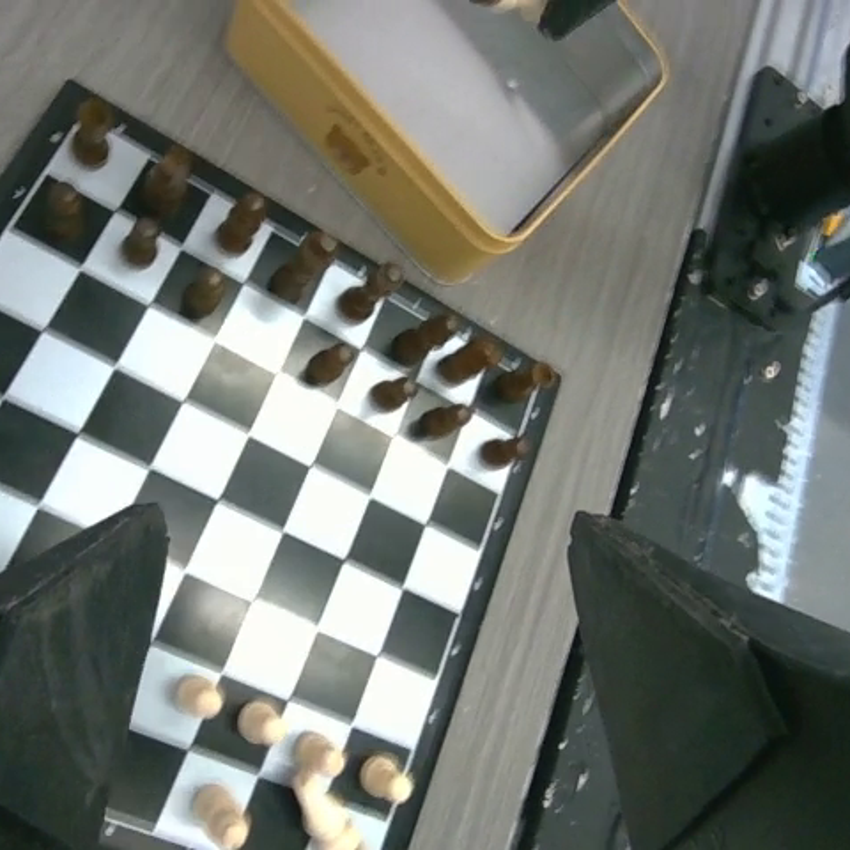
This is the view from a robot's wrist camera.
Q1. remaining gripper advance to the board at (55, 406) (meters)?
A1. 0.124 m

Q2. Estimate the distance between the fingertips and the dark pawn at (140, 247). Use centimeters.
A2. 21.6 cm

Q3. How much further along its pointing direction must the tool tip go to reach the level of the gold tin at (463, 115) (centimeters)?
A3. 33.6 cm

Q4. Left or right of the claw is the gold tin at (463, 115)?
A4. right

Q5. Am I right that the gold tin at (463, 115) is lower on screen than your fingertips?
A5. no

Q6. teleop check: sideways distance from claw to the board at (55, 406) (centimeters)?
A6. left 12.7 cm

